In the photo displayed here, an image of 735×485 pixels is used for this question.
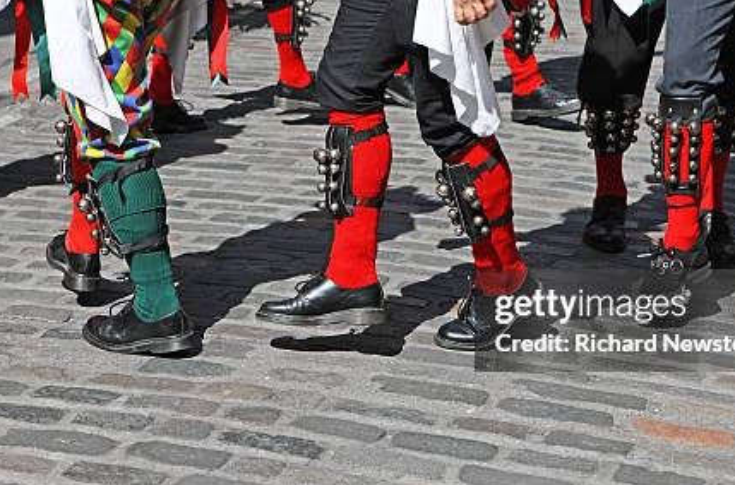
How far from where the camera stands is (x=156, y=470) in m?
4.27

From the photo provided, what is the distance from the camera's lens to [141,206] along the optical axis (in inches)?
195

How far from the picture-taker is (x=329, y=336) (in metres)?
5.29

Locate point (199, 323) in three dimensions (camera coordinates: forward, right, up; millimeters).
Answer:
(5416, -506, -243)

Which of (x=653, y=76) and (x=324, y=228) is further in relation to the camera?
(x=653, y=76)

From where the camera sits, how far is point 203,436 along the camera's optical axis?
4495 millimetres

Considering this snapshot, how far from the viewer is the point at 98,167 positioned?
4.98 metres

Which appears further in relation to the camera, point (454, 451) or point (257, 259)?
point (257, 259)

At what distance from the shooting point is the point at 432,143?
16.5 ft

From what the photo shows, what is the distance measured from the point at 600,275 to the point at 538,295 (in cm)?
62

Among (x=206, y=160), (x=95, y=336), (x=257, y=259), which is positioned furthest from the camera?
(x=206, y=160)

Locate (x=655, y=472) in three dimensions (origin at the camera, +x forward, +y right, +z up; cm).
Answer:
(434, 70, -55)

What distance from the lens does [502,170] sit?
503 cm

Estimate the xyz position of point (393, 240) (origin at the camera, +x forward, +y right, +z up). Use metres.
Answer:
(6.35, 0.09, 0.01)

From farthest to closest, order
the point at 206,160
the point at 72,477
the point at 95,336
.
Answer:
the point at 206,160
the point at 95,336
the point at 72,477

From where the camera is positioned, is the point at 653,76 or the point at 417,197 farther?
the point at 653,76

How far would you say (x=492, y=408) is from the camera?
187 inches

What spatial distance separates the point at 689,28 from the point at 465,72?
958mm

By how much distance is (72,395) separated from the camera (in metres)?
4.77

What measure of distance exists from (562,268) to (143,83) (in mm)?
1773

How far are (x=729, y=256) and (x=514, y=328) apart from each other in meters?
1.13

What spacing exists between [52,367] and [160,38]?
41.1 inches

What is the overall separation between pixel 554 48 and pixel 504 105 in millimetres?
1357
